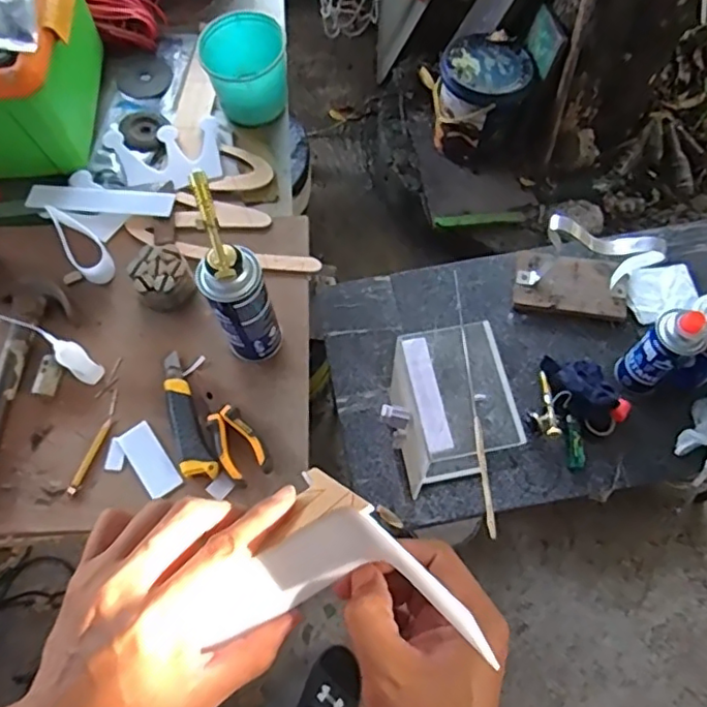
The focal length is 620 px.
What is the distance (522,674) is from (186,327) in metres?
1.052

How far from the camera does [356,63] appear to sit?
79.15 inches

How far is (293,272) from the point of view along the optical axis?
0.818 m

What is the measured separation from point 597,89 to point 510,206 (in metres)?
0.342

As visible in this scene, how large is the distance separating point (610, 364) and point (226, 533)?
0.807 metres

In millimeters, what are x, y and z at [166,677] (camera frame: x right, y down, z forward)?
(-86, 149, 284)

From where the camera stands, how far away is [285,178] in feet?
3.029

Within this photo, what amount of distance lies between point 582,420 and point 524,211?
2.783 ft

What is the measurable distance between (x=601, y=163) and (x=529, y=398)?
97.0 cm

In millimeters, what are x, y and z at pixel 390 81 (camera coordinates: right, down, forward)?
(110, -813, 1851)

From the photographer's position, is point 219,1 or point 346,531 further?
point 219,1

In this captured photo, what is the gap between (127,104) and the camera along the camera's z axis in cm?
96.9

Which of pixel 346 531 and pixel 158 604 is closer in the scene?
pixel 158 604

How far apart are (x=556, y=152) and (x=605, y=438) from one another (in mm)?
961

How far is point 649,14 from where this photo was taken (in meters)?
1.367

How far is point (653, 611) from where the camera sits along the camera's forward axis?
1343 mm

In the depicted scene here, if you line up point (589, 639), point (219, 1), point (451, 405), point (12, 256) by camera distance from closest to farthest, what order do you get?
1. point (451, 405)
2. point (12, 256)
3. point (219, 1)
4. point (589, 639)

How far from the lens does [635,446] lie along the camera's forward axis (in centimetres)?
93.3

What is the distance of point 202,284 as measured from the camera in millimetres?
645

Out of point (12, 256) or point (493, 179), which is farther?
point (493, 179)

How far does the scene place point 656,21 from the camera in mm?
1372

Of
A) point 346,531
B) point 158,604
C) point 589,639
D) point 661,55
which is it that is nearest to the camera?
point 158,604

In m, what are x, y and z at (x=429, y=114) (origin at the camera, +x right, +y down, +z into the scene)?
(0.214, -0.674, 1.746)
